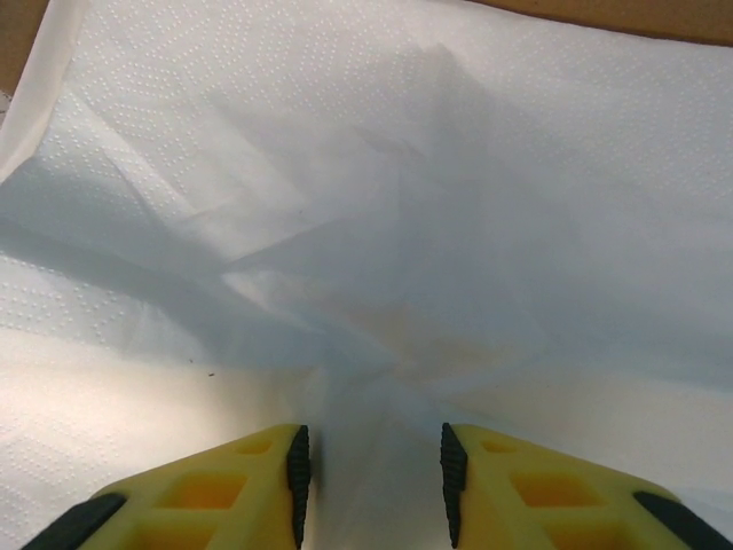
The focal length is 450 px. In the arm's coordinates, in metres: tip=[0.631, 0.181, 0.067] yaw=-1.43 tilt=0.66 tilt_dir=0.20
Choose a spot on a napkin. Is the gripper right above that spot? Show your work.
Napkin: pixel (401, 172)
Where the gripper would land: (375, 443)
Gap right in the image ~ 0.007 m
Gap up in the image ~ 0.062 m
Image right, in the arm's axes = (cos(yaw), sin(yaw)) = (cos(-1.43), sin(-1.43)) = (0.140, -0.990)
Image up, in the arm's axes = (-sin(yaw), cos(yaw)) = (0.990, 0.140)
Move = gap right * image right + gap up * image up = 0.007 * (0.140, -0.990) + 0.062 * (0.990, 0.140) = (0.062, 0.002) m
Target = tip + move = (0.631, 0.181) + (0.062, 0.002) = (0.693, 0.183) m
Length of the move = sqrt(0.062**2 + 0.002**2) = 0.062 m
Lined up (within 0.02 m)? 0.062 >= 0.02, so no
